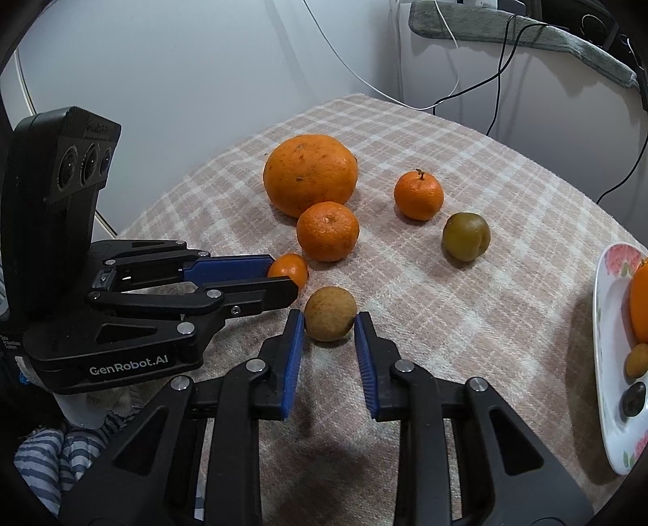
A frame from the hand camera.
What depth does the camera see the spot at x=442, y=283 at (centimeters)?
roughly 14.3 centimeters

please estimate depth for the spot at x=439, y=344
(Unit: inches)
roughly 4.7 inches

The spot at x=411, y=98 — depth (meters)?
roughly 0.457 meters

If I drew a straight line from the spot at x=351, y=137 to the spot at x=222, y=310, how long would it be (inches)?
roughly 9.8 inches

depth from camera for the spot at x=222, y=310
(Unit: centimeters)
roughly 10.4 centimeters

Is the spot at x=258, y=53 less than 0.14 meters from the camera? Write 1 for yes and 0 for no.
0

